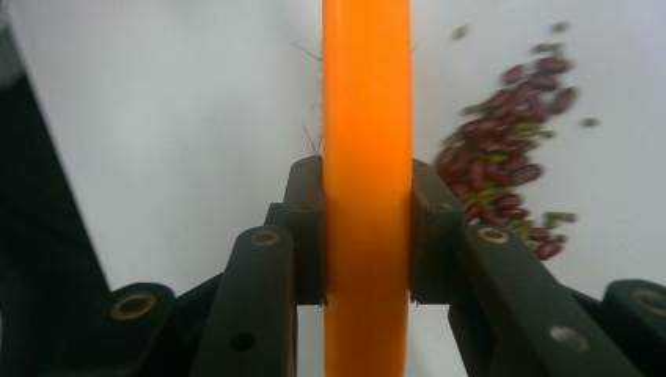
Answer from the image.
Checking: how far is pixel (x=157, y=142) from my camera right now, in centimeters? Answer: From where the picture was taken, pixel (x=157, y=142) is about 20.4 centimeters away.
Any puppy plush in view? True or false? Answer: false
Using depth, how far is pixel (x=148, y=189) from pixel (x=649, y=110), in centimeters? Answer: The distance separating pixel (x=148, y=189) and pixel (x=649, y=110) is roughly 27.5 centimeters.
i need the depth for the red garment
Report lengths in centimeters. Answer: I don't see any red garment in this image.
